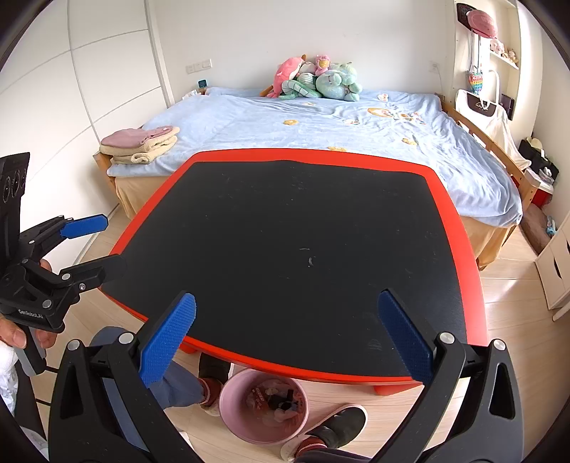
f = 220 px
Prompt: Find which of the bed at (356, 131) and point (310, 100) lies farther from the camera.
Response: point (310, 100)

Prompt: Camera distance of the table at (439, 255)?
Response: 304 mm

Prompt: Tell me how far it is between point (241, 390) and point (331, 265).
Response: 458 mm

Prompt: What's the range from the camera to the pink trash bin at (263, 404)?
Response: 502 mm

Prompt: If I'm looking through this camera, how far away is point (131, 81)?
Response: 1118 mm

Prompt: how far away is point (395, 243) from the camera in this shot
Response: 334 mm

